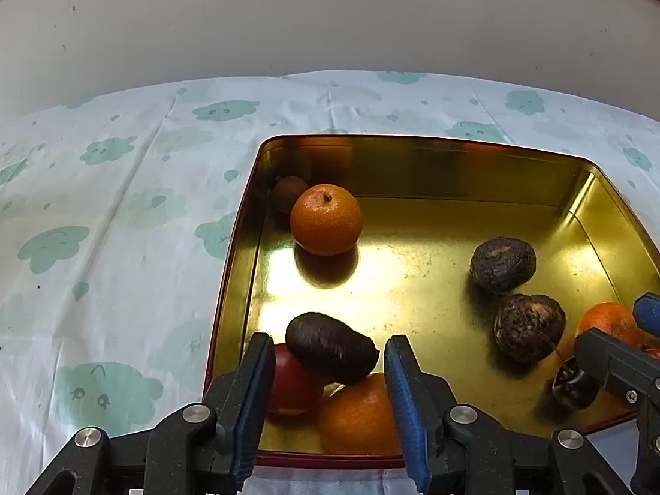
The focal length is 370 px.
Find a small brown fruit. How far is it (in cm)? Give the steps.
Location: (288, 192)
Endpoints: (275, 209), (297, 177)
Size in the image = √((297 - 275)² + (209 - 177)²) = 39 px
True size ≈ 2.4 cm
Distance from the camera = focal length · true size / size in the image = 370 · 2.4 / 39 = 22.8 cm
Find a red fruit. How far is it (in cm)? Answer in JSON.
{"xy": [292, 384], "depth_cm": 13.5}
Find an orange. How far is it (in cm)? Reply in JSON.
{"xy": [359, 414], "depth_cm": 12.4}
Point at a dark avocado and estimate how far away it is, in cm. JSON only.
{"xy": [332, 347], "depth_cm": 12.1}
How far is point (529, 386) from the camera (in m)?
0.158
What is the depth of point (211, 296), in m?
0.195
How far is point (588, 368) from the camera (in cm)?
11.9
